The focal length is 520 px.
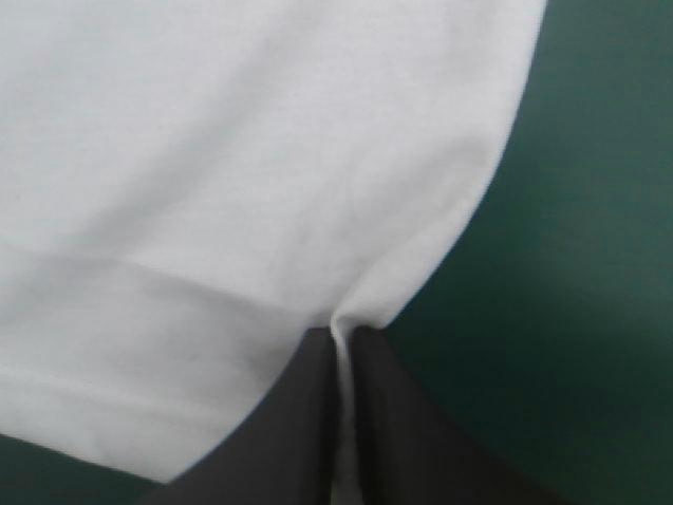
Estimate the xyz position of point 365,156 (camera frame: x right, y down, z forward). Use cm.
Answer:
(0.6, -2.1, 11.3)

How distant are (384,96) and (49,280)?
0.304ft

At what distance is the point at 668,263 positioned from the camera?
0.345ft

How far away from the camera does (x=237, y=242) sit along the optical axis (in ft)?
0.40

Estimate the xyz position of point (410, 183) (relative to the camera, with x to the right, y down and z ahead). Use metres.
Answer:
(0.016, -0.015, 0.112)

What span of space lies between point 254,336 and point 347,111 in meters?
0.06

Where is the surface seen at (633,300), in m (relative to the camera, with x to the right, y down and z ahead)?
(0.060, 0.010, 0.108)

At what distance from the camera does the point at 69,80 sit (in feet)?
0.39

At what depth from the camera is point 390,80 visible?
0.11m

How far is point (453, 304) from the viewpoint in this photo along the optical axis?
116 millimetres

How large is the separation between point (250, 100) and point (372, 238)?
41mm

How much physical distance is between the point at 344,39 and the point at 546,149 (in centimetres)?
4.8

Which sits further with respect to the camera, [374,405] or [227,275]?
[227,275]

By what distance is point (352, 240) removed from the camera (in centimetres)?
11.7

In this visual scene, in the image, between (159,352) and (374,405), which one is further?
(159,352)

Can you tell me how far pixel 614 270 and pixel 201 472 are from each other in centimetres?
8.7

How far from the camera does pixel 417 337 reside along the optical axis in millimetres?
119

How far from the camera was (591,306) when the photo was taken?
11.0 centimetres

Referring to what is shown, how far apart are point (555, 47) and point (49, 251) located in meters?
0.12

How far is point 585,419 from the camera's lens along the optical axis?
0.12m
